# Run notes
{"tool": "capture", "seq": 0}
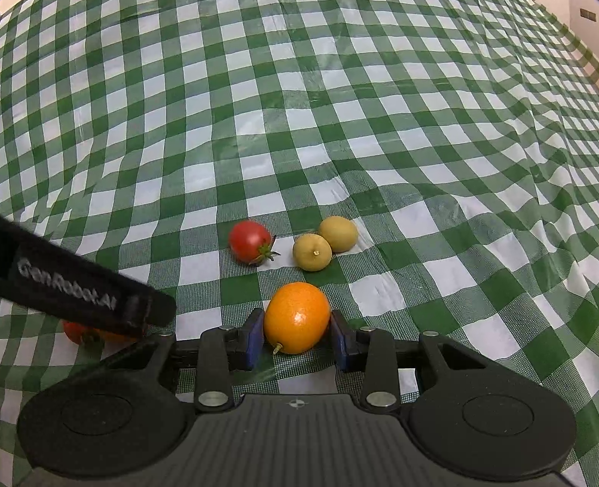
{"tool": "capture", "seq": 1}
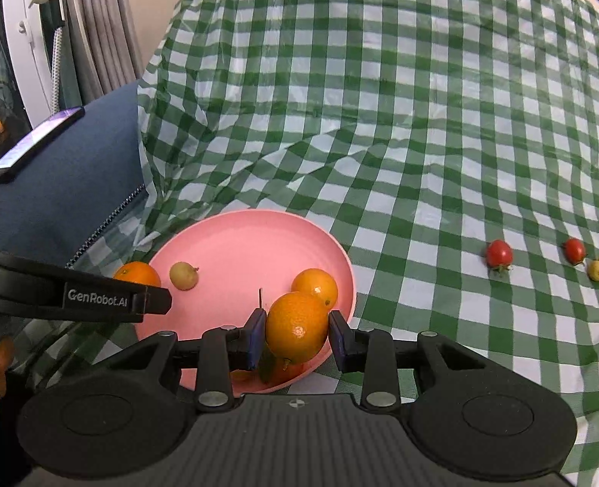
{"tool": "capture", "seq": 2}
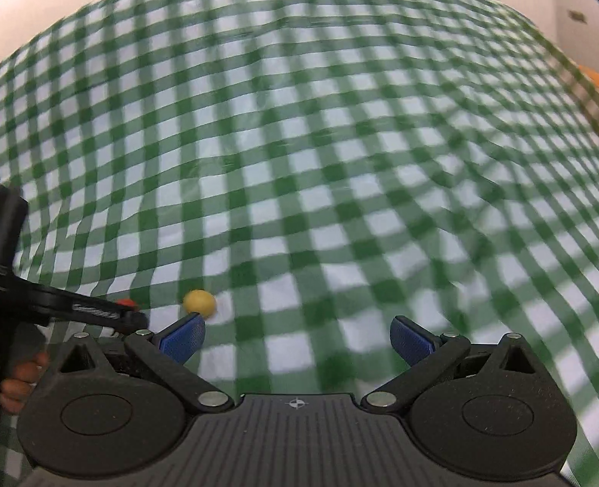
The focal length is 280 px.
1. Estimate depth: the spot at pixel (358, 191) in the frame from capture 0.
25.1cm.
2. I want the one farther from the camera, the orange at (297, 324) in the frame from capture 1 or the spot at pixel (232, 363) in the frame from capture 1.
The orange at (297, 324) in the frame from capture 1.
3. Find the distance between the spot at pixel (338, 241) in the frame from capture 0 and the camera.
20.5cm.
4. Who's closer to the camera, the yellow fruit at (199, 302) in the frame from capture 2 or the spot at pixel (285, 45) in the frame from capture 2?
The yellow fruit at (199, 302) in the frame from capture 2.
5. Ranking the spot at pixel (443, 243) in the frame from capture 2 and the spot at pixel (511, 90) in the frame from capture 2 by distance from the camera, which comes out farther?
The spot at pixel (511, 90) in the frame from capture 2.
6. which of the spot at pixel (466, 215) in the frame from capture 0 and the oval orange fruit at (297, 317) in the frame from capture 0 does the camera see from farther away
The spot at pixel (466, 215) in the frame from capture 0.
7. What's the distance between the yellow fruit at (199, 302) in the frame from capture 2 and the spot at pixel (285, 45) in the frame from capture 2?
41.5cm.
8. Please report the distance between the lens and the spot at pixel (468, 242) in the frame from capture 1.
29.0cm.
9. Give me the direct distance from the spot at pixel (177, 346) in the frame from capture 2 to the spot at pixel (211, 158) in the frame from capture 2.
32.6cm.
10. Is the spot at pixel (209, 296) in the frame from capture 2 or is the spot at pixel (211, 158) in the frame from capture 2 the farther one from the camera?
The spot at pixel (211, 158) in the frame from capture 2.
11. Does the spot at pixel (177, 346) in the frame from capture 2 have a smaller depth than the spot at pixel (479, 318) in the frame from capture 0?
Yes.
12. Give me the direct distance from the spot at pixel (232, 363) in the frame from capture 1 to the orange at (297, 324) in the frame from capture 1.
4.1cm.
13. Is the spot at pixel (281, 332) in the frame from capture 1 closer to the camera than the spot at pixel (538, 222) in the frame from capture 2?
Yes.
